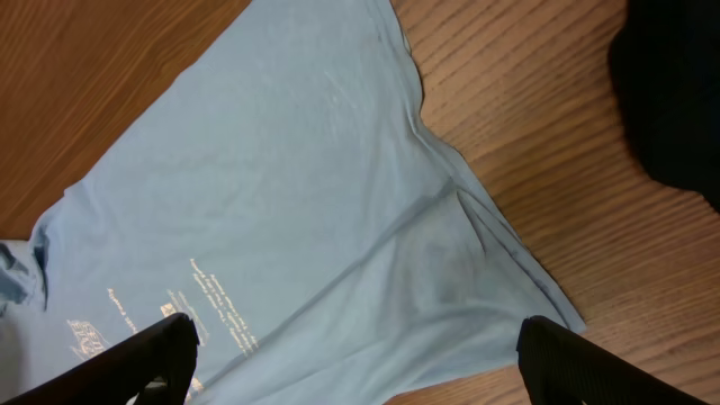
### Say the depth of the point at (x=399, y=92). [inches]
10 inches.

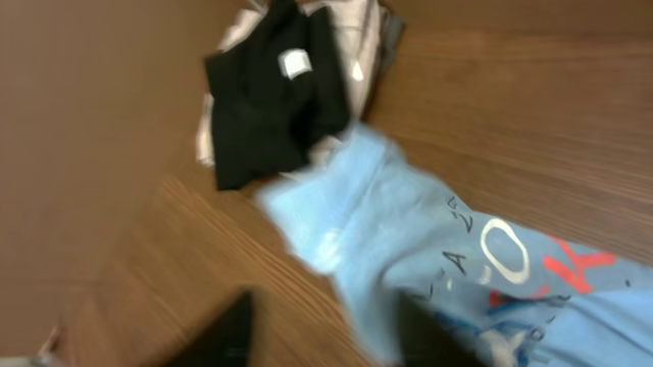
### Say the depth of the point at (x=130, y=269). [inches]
24 inches.

